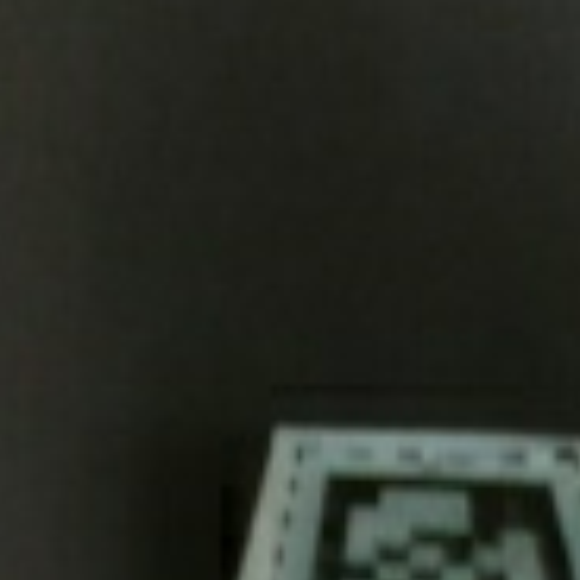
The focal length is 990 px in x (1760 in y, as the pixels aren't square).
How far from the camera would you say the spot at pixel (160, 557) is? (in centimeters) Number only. 9.6
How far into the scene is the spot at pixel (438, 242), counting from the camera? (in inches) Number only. 3.5
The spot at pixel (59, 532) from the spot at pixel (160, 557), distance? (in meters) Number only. 0.010
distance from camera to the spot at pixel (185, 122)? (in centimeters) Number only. 9.1
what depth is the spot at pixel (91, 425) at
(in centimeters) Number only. 9.5
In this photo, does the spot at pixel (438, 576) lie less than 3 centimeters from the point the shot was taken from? Nope.
